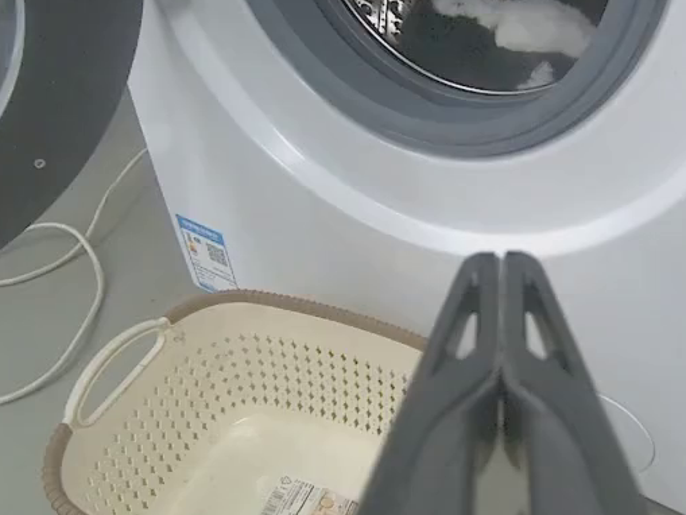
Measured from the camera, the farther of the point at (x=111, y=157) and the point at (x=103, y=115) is the point at (x=111, y=157).
